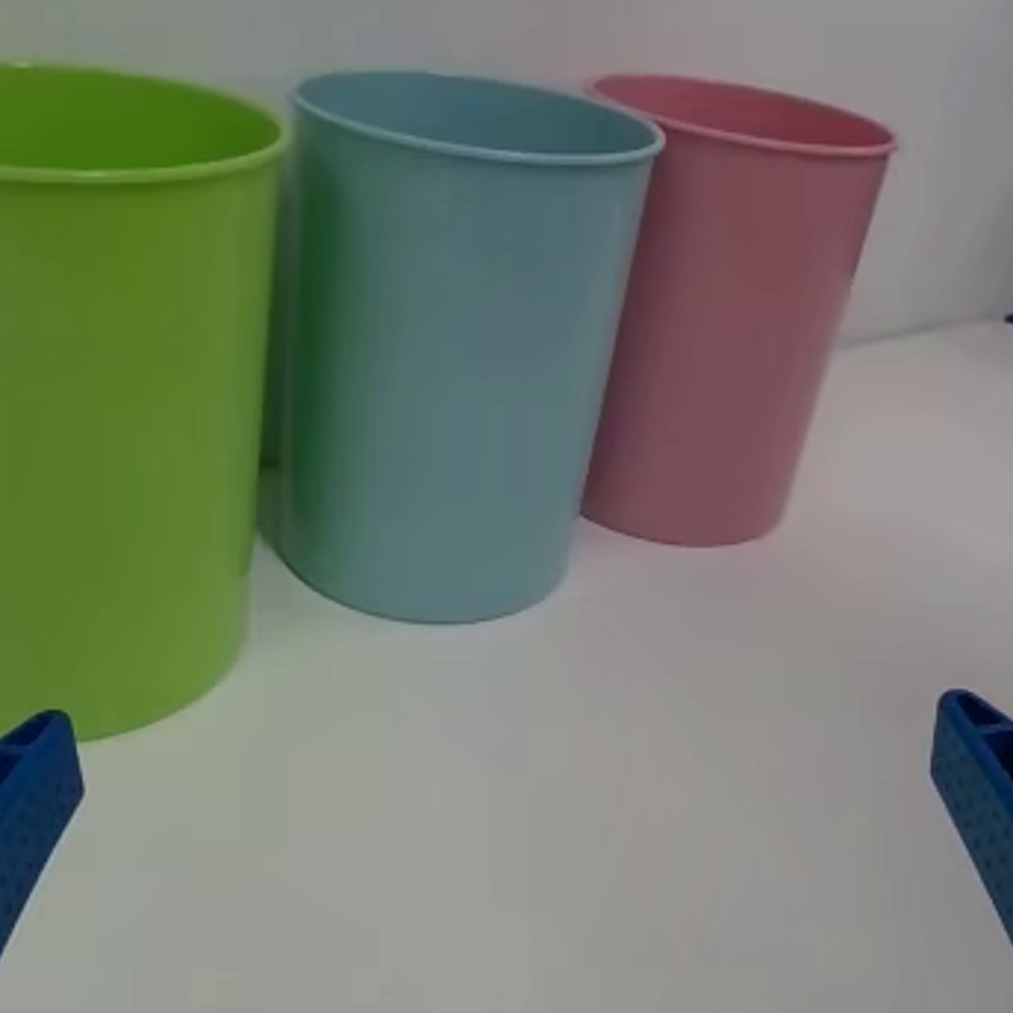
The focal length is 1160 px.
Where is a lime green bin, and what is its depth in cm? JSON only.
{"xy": [36, 375], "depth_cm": 37.6}
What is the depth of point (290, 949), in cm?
37.0
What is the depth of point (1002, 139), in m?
0.973
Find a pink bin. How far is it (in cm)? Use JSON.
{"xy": [728, 304], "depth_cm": 57.0}
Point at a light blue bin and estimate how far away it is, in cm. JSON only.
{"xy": [446, 346], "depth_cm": 47.4}
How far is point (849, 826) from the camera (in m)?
0.447
